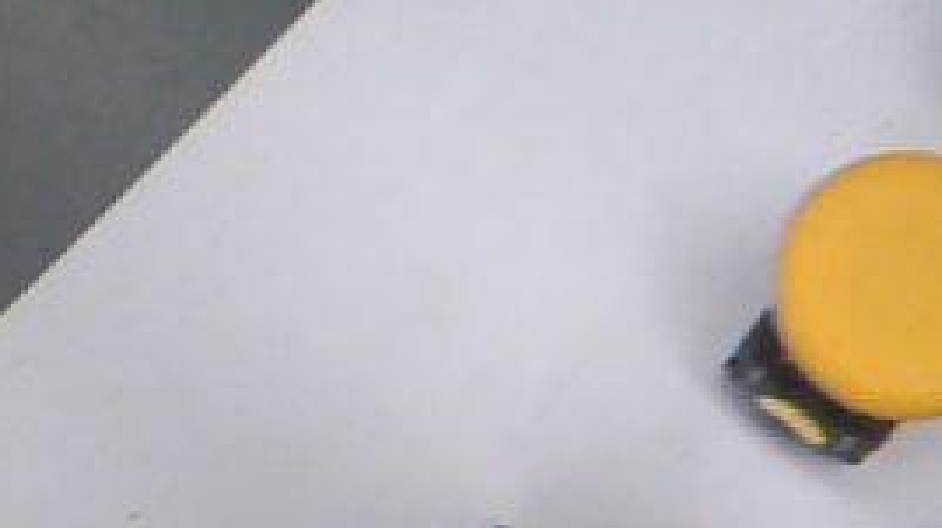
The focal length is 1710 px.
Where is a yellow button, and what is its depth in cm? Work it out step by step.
Position in the image: (912, 284)
Edges: (910, 152), (910, 417)
Size in pixels = 417 − 152 = 265 px
Actual size ≈ 3.8 cm
Depth = focal length × actual size ÷ size in pixels = 1710 × 3.8 ÷ 265 = 24.5 cm
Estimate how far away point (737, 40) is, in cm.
32.1
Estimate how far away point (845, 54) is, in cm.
32.0
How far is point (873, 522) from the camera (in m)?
0.313
